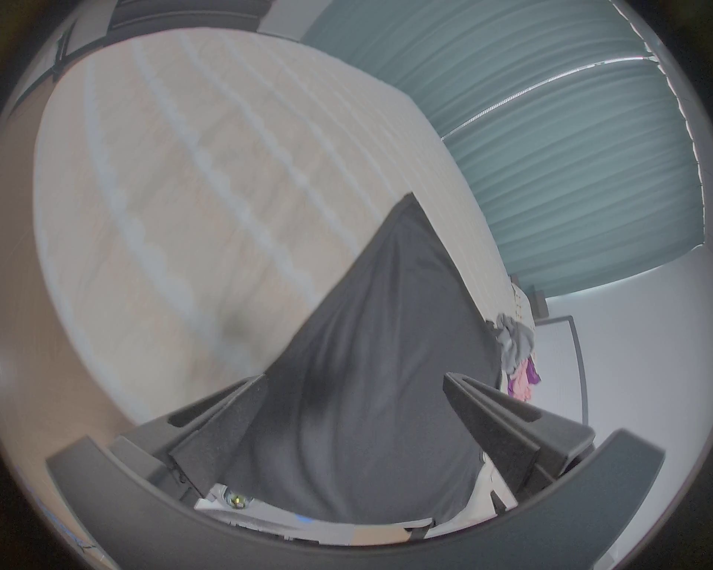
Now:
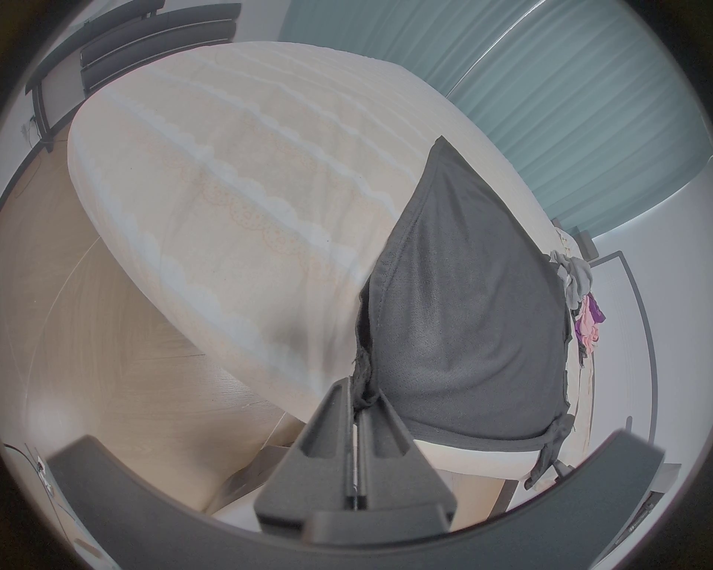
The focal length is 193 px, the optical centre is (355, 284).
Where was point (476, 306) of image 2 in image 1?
[384, 397]
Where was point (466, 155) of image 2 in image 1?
[435, 212]
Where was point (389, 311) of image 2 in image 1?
[273, 412]
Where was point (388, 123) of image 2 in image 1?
[354, 170]
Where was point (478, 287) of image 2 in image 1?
[393, 377]
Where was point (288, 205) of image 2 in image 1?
[186, 287]
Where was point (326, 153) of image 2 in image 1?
[252, 212]
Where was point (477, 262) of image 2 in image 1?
[401, 348]
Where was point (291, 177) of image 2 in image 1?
[198, 248]
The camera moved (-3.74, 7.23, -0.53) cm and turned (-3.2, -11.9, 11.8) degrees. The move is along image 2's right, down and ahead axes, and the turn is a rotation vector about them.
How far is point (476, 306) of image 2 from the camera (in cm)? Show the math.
In image 1: (384, 397)
Lens distortion: too large to triangulate
Depth ~ 18.1 cm
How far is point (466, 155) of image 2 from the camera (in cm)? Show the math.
In image 1: (435, 212)
Lens distortion: too large to triangulate
Depth ~ 35.5 cm
